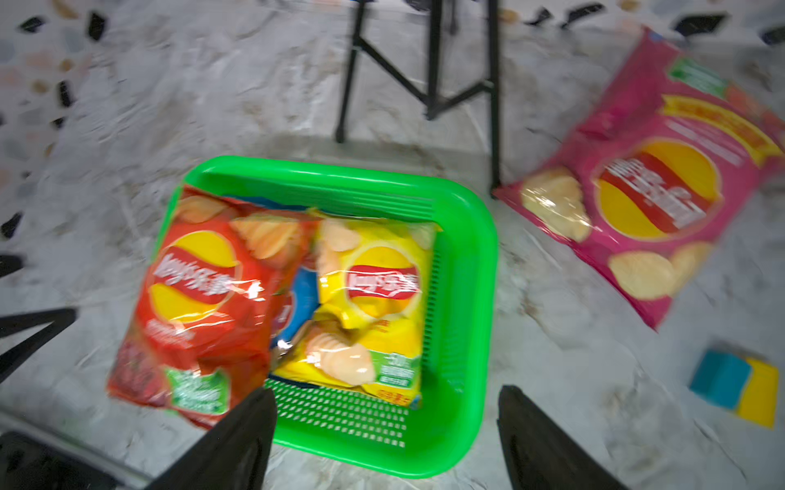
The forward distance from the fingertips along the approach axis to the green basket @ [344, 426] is 11 cm.
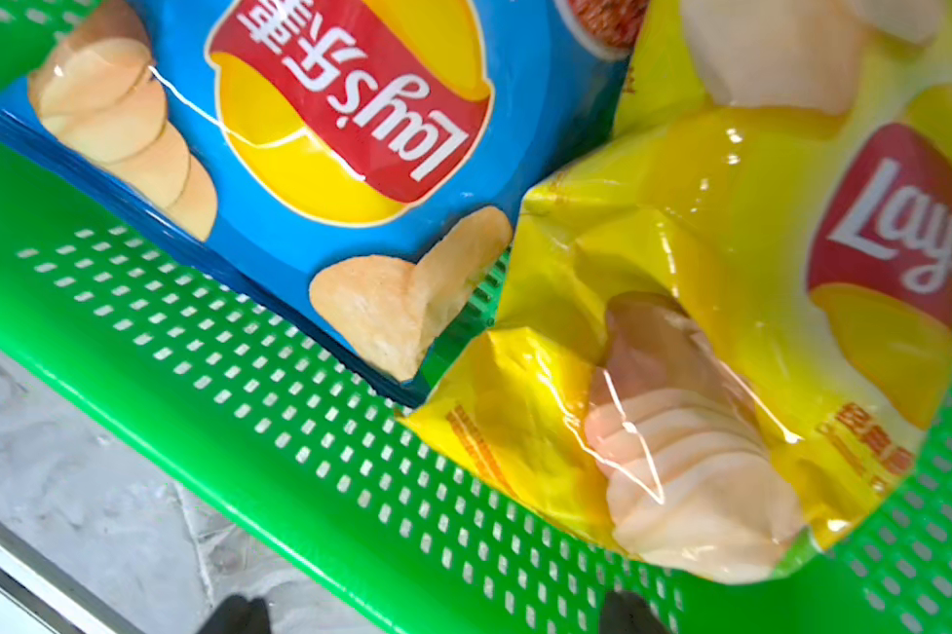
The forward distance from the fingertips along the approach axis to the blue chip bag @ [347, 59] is 12 cm.
